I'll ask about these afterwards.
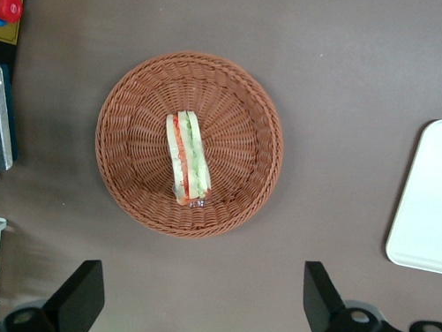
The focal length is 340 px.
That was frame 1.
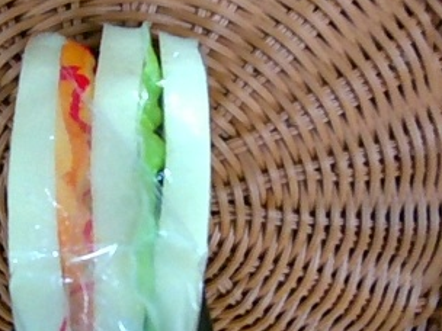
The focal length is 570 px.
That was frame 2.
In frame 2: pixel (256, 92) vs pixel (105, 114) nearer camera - Pixel (105, 114)
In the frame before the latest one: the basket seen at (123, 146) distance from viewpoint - 58.3 cm
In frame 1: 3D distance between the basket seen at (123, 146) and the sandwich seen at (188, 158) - 13.9 cm
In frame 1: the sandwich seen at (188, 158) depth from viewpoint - 50.9 cm
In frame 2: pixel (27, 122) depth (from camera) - 13.9 cm
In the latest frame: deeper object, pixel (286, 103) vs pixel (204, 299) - Pixel (286, 103)
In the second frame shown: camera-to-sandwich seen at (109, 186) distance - 13.4 cm
